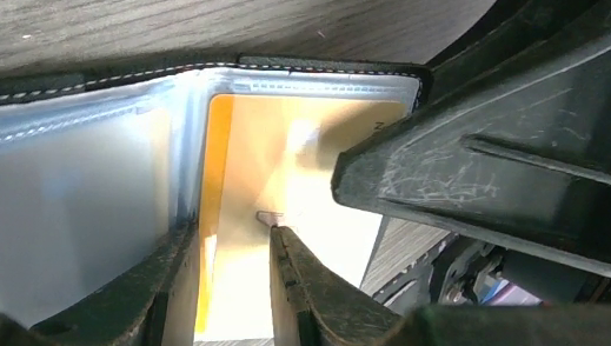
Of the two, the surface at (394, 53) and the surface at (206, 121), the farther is the surface at (394, 53).
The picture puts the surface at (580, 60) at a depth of 0.13 m.
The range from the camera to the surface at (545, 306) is 0.04 m.
